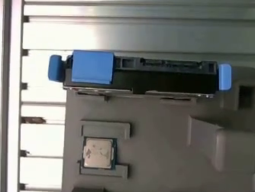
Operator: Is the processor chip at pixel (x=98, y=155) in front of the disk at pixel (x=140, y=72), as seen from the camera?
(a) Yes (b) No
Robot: b
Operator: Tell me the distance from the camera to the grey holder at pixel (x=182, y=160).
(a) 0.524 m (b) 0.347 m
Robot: b
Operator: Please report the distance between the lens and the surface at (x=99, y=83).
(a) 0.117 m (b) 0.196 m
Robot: b
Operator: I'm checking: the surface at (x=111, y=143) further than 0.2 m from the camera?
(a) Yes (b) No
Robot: a
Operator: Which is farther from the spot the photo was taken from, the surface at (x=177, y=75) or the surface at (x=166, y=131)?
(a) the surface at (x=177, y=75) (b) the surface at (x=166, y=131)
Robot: b
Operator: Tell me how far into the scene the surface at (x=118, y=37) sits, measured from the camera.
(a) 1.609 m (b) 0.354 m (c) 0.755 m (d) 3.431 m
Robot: b
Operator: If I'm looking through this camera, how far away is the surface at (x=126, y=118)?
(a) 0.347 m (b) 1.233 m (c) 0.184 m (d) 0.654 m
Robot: a
